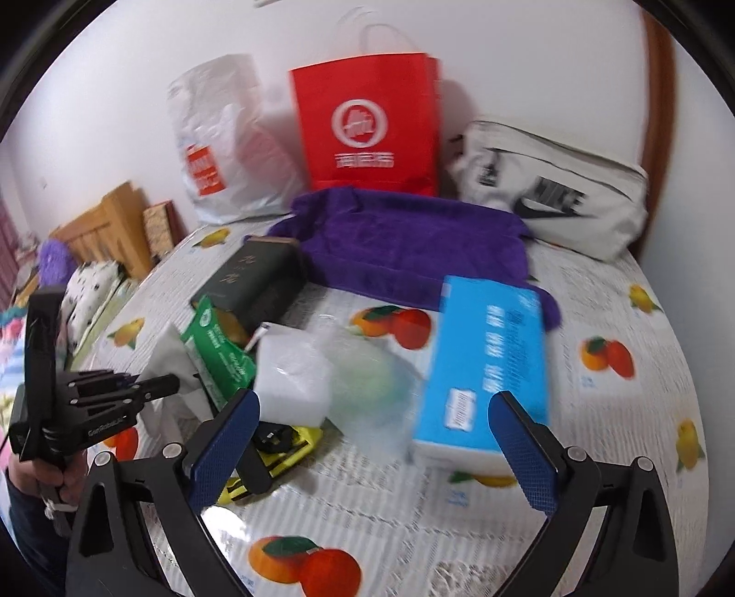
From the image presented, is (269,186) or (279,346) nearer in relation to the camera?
(279,346)

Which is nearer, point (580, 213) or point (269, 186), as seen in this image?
point (580, 213)

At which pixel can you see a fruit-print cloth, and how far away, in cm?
(596, 294), 29.6 cm

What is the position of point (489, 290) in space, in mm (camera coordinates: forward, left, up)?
(229, -100, 19)

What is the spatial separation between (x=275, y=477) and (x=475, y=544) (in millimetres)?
157

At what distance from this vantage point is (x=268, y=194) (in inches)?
17.95

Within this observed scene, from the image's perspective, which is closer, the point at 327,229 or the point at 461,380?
the point at 461,380

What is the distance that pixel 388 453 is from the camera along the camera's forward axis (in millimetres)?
197

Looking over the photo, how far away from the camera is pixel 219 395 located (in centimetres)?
19.2

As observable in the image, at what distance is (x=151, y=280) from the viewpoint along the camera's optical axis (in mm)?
399

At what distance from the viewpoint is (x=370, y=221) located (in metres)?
0.43

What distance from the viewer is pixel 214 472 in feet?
0.22

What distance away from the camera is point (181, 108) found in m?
0.30

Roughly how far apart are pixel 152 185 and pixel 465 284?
991mm

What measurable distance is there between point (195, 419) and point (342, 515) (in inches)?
6.45

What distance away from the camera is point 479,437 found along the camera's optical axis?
0.15 metres

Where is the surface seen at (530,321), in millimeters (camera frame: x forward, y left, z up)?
(201, -125, -7)

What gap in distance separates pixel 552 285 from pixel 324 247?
1.036ft
